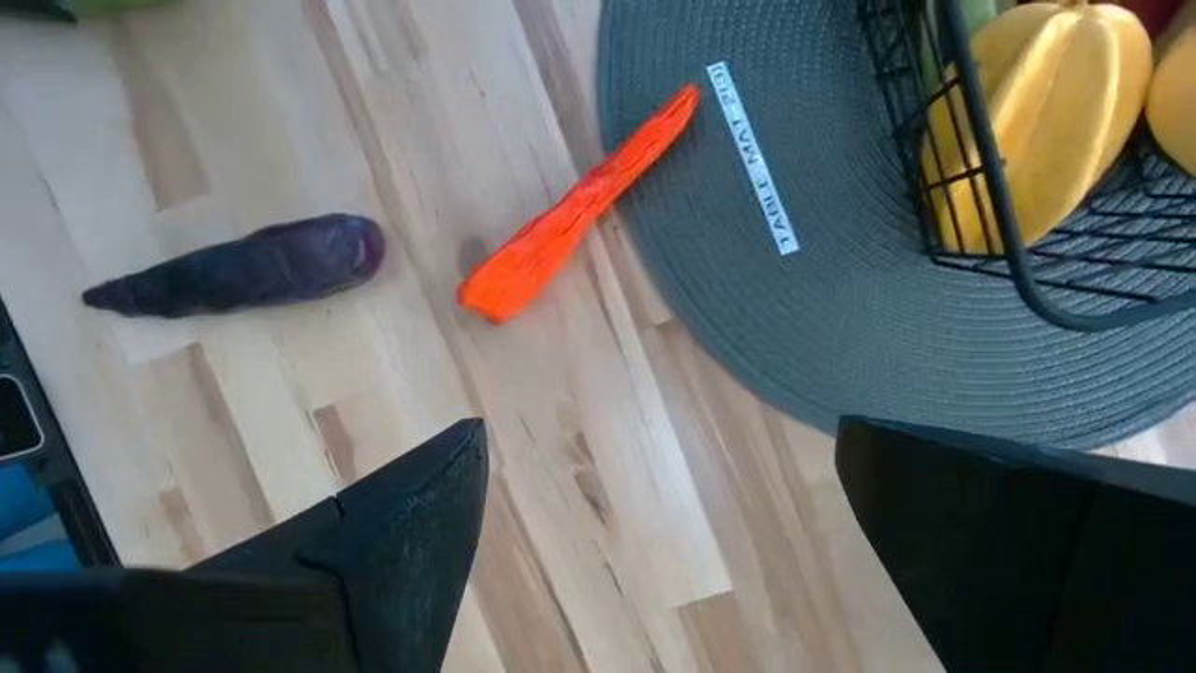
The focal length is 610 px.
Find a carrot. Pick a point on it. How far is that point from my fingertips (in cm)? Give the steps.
Where the fingertips would meet: at (667, 439), depth ≈ 10.9 cm
Carrot: at (499, 288), depth ≈ 28.3 cm
Ahead = object depth − fingertip depth = 28.3 − 10.9 = 17.4 cm
Right of the fingertips ≈ -6.2 cm
Down from the fingertips ≈ -4.1 cm
Total distance = √(ahead² + right² + down²) = √(17.4² + (-6.2)² + (-4.1)²) = 18.9 cm
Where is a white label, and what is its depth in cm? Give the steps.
Location: (720, 73)
Edges: (714, 63), (790, 252)
Size in pixels = √((790 − 714)² + (252 − 63)²) = 204 px
Physical size ≈ 10.0 cm
Depth = focal length × physical size / size in pixels = 610 × 10.0 / 204 = 29.9 cm
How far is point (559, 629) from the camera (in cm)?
32.5
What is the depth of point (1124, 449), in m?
0.30
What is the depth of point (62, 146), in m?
0.31
